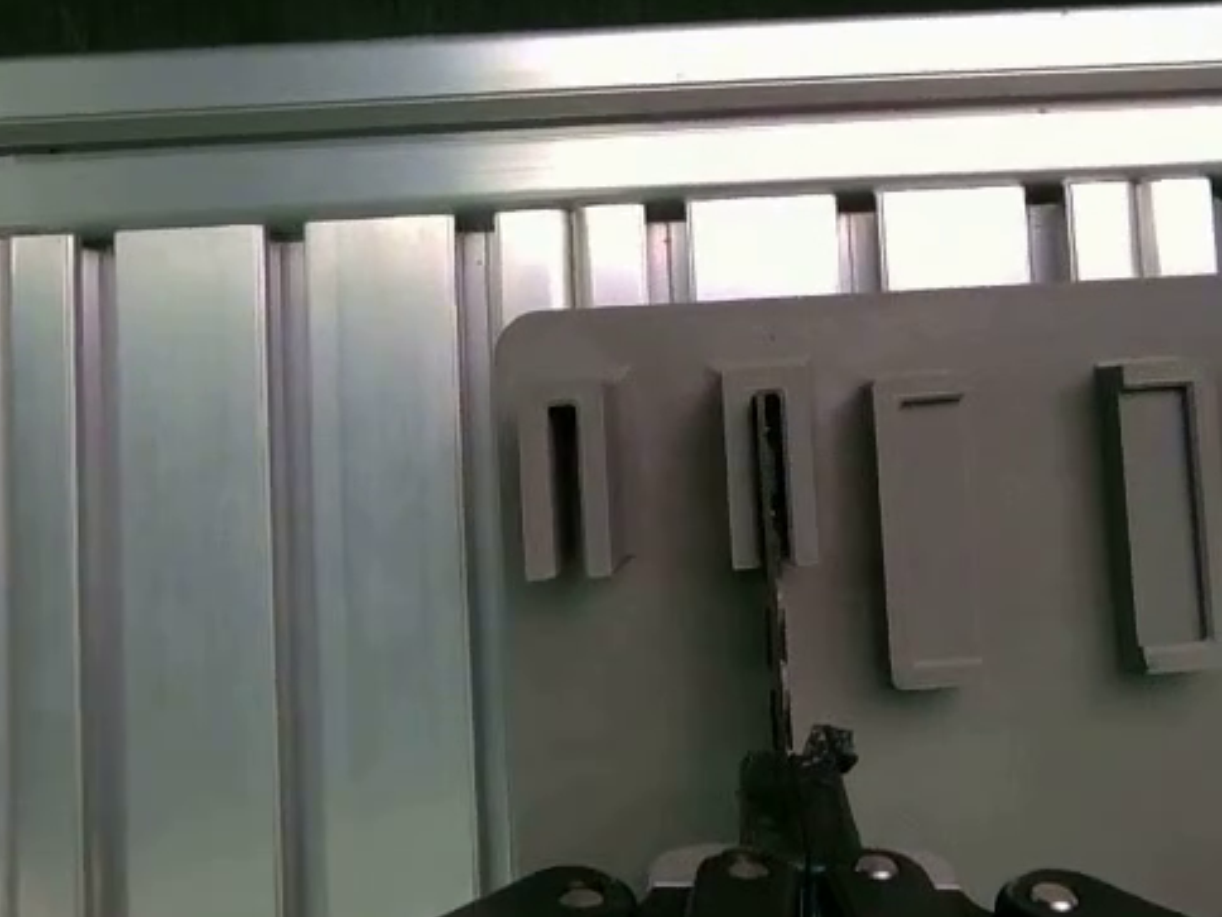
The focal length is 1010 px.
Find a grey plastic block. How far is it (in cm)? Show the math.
Pixel: (1157, 402)
Edges: (1155, 359), (1179, 671)
Size in the image = sqrt((1179 - 1155)^2 + (671 - 359)^2) = 313 px
Real size ≈ 5.9 cm
Distance from the camera = focal length * real size / size in the image = 1010 * 5.9 / 313 = 19.0 cm
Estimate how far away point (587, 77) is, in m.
0.21
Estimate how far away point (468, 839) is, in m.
0.20
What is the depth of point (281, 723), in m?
0.20
